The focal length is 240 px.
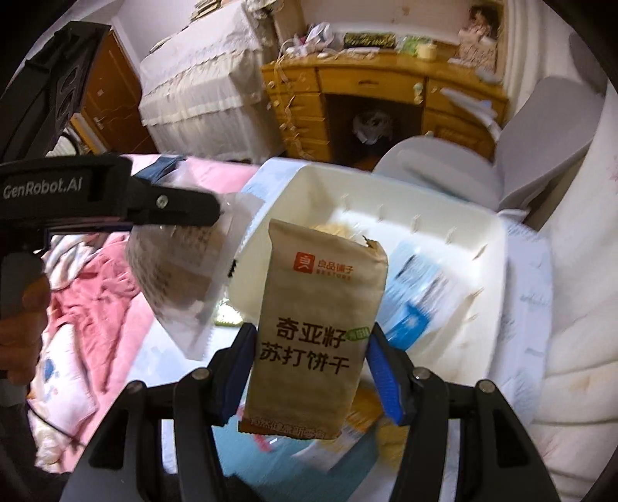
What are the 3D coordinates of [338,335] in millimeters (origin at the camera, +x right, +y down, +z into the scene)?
(13, 32, 104)

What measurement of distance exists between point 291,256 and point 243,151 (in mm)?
1560

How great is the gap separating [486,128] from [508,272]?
76.0 cm

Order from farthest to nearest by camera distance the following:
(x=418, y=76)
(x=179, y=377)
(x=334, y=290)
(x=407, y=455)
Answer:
(x=418, y=76) > (x=179, y=377) > (x=334, y=290) > (x=407, y=455)

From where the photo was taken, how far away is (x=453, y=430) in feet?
0.613

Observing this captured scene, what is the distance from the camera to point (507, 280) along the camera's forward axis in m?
0.272

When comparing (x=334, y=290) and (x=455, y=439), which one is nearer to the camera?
(x=334, y=290)

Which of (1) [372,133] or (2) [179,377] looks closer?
(2) [179,377]

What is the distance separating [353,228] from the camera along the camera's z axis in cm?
35.3

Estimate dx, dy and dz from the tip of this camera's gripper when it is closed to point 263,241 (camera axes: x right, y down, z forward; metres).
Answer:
(-0.059, -0.067, 0.153)

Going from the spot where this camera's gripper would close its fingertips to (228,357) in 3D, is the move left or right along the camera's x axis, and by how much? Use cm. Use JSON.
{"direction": "left", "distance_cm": 3.3}

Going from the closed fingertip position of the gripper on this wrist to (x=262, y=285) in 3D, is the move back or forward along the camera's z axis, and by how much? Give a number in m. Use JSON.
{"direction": "forward", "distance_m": 0.162}

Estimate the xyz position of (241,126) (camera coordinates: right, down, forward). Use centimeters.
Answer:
(-41.8, -83.8, 119.8)

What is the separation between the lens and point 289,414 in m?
0.103

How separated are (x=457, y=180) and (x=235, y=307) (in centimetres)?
42.7

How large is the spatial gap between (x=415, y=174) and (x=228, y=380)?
1.437 ft

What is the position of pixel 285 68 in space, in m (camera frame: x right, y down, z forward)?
(-0.120, -0.944, 0.830)

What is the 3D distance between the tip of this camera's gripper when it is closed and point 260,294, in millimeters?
175

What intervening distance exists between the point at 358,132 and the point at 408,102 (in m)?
0.555

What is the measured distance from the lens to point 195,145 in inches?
59.58

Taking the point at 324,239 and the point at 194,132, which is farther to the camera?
the point at 194,132

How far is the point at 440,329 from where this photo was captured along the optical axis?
239mm

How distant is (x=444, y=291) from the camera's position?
10.28 inches

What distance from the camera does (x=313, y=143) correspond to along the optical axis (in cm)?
122.2

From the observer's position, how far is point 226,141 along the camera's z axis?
1.366 m

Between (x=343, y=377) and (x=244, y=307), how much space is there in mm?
193

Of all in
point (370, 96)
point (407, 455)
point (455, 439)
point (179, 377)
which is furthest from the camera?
point (370, 96)
